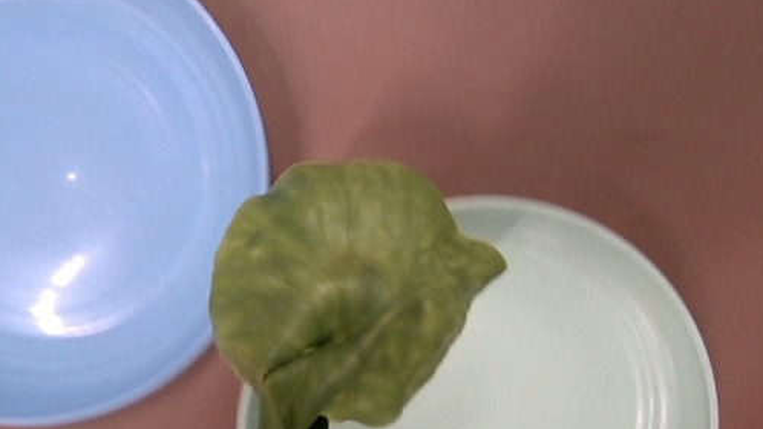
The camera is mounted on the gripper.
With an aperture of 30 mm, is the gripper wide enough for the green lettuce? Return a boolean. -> false
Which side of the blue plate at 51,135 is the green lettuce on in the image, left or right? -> right
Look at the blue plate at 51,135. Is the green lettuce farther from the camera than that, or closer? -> closer
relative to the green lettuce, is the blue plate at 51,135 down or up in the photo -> up
